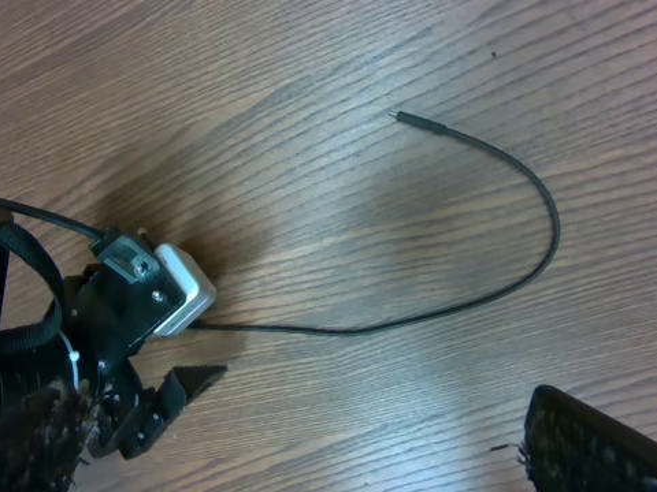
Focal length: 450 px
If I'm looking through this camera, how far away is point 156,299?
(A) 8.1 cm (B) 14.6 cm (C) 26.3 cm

(C) 26.3 cm

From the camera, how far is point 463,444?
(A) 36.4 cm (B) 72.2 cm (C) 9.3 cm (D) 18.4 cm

(A) 36.4 cm

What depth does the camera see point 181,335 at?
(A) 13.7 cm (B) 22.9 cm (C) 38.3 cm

(C) 38.3 cm

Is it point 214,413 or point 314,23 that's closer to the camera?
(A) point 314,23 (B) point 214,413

(A) point 314,23

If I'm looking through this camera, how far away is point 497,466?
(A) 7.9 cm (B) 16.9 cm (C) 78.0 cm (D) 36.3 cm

(D) 36.3 cm

